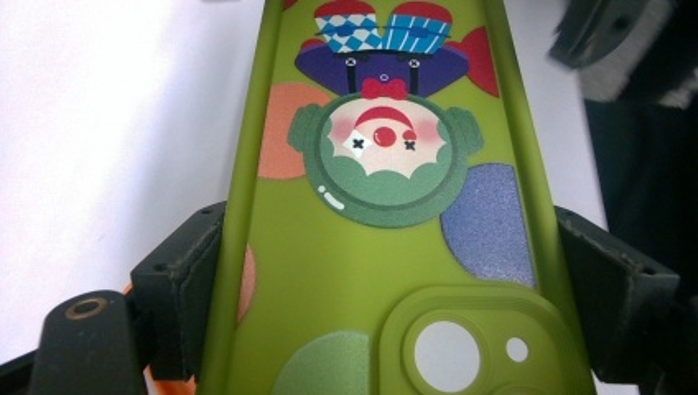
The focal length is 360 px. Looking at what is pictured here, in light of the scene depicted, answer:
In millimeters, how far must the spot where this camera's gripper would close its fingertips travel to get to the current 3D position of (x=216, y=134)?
129

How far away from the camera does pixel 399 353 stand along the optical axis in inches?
2.46

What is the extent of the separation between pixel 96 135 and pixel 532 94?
25.6 cm

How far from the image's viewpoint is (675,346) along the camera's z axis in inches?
2.12

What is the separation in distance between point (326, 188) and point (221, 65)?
0.178 metres

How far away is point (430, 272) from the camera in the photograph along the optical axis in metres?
0.069

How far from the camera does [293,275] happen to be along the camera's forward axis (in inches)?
2.75

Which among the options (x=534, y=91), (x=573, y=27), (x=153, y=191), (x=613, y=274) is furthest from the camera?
(x=534, y=91)

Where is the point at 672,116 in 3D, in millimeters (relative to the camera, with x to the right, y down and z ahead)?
(275, -70, 302)

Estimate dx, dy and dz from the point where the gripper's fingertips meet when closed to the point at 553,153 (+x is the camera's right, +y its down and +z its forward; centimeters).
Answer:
(10.7, -3.3, 8.9)

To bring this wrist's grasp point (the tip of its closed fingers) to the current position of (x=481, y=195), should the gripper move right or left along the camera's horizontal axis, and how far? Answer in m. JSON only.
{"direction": "right", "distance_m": 0.019}

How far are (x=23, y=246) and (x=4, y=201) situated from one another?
0.029 m

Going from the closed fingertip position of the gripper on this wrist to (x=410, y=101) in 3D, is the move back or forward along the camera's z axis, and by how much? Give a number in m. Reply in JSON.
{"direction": "back", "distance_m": 0.027}

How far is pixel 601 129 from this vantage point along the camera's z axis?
0.294 meters

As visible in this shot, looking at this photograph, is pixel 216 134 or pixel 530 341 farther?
pixel 216 134

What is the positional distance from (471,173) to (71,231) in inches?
7.72

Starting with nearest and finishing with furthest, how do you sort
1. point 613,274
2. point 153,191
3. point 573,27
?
point 613,274 < point 573,27 < point 153,191

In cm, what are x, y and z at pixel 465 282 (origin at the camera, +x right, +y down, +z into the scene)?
(2.2, 1.6, 6.9)

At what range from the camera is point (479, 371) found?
61mm

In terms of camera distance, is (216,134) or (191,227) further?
(216,134)

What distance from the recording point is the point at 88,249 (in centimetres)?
17.6

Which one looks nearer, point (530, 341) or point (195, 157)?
point (530, 341)

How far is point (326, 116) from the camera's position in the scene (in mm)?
85

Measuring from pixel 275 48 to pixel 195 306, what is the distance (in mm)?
67

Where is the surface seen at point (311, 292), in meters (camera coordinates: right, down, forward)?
(-0.007, 0.018, 0.068)

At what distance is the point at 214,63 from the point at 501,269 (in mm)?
210

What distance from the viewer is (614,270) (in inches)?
2.37
